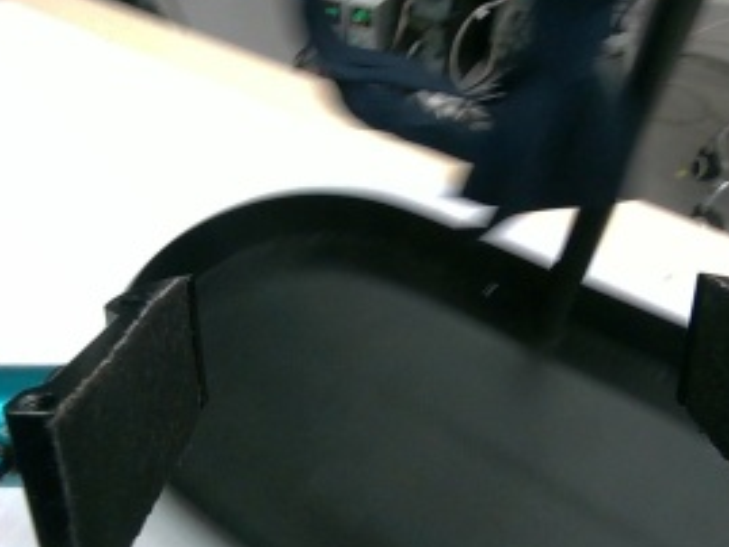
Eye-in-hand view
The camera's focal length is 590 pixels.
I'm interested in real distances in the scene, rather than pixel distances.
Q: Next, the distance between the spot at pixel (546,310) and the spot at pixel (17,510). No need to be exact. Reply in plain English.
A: My estimate is 0.21 m.
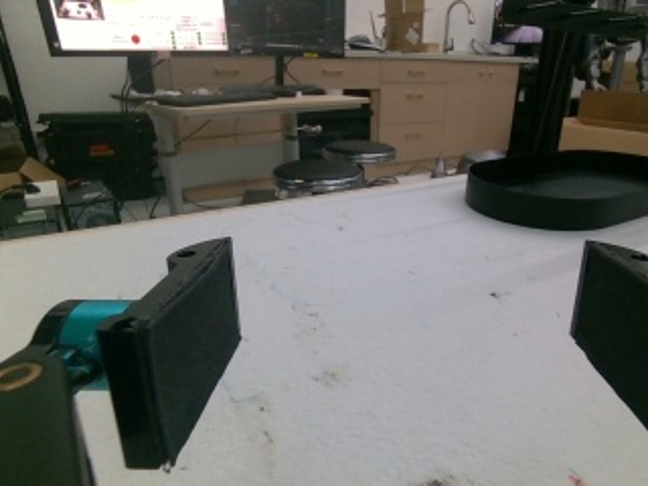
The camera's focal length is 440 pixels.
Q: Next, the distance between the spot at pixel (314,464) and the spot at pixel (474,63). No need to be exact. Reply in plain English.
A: My estimate is 2.72 m.
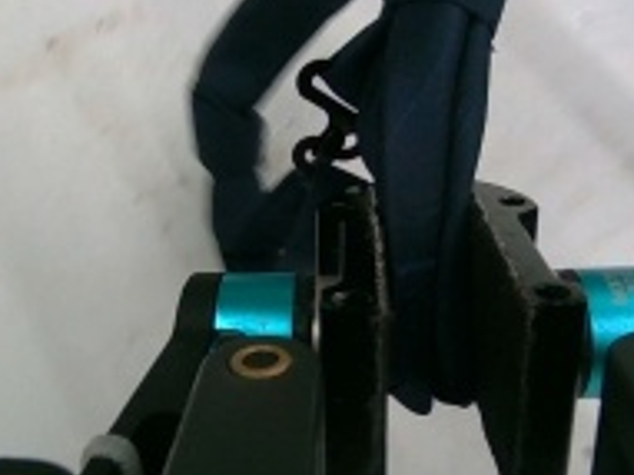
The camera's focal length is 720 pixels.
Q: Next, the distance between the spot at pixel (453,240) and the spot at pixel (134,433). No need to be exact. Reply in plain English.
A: My estimate is 0.05 m.
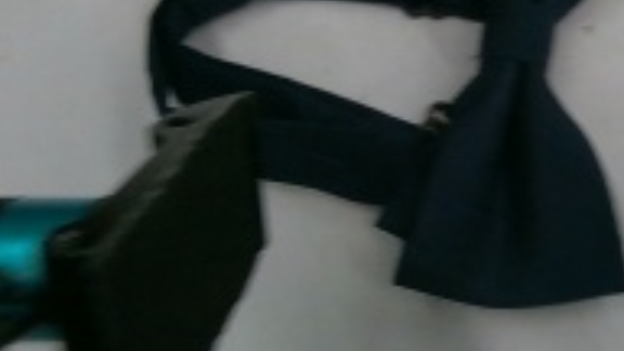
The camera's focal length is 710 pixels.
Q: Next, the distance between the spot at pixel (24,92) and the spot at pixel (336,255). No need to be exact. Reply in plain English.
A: My estimate is 0.09 m.
